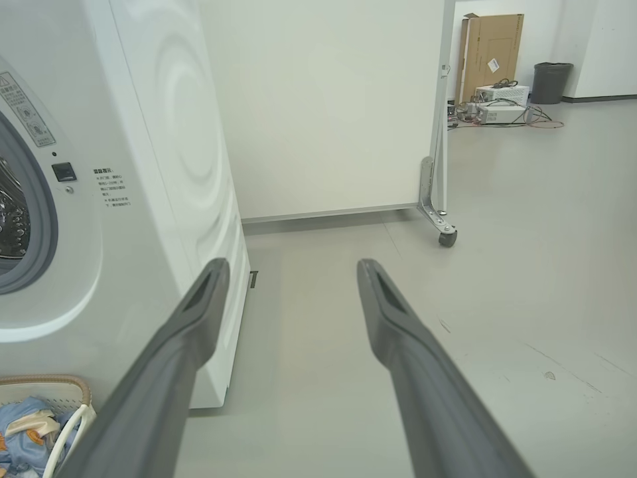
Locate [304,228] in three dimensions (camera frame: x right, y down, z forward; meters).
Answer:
(-0.048, -0.039, 1.137)

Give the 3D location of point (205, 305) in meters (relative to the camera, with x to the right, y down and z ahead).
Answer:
(-0.028, 0.017, 0.079)

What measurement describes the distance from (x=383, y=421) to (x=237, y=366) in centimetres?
28.8

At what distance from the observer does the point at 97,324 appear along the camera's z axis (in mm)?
420

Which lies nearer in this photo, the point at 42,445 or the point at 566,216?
the point at 42,445

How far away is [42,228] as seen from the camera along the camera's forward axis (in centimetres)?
35.9

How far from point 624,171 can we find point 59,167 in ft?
6.043

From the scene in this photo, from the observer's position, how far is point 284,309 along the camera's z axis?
0.790 meters

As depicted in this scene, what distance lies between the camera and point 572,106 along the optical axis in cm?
245.8

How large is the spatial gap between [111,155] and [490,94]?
9.245 ft

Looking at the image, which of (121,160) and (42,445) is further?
(42,445)

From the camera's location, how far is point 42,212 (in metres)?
0.347

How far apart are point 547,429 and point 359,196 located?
2.347 ft

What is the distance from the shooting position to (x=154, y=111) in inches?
14.31

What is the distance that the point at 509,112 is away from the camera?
215.2 centimetres

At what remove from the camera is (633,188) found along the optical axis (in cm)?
124.9

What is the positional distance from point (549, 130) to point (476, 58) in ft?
3.314

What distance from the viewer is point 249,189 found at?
3.298 feet

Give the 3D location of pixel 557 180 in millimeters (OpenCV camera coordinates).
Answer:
(925, -229, 1363)

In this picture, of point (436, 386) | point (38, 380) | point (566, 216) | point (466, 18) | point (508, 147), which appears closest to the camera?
point (436, 386)

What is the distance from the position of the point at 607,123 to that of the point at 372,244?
191.2 centimetres

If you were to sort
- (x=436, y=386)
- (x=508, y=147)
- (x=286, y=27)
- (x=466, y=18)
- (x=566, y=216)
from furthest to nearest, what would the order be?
1. (x=466, y=18)
2. (x=508, y=147)
3. (x=566, y=216)
4. (x=286, y=27)
5. (x=436, y=386)
